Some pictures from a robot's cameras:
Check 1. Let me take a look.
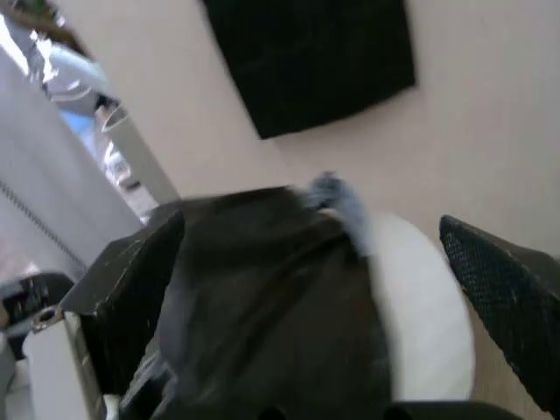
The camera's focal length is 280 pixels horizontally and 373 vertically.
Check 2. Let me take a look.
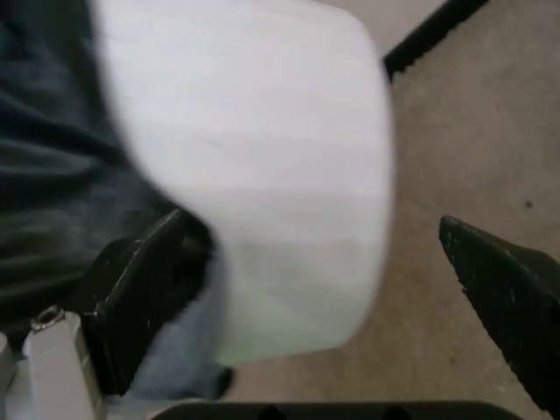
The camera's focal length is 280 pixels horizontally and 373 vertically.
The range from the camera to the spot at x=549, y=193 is 15.0in.
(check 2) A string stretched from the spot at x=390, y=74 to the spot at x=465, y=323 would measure 15.5in.
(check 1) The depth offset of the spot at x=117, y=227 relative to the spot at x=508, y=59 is 37.2in.
